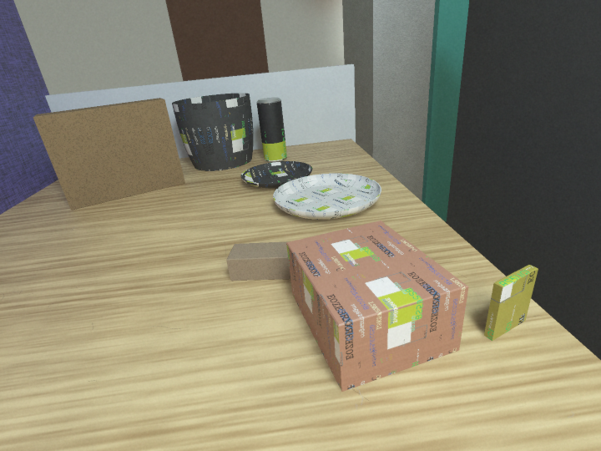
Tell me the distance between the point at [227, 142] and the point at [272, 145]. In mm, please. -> 97
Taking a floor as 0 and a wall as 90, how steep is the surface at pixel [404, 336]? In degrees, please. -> 90
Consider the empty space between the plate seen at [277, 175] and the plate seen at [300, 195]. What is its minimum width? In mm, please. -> 7
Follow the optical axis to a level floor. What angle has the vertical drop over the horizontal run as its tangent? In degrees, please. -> 26
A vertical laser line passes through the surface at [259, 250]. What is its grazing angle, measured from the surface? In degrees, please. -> 90
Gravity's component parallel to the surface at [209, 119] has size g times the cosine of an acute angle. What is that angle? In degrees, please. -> 1
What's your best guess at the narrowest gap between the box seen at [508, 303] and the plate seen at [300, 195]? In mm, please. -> 230
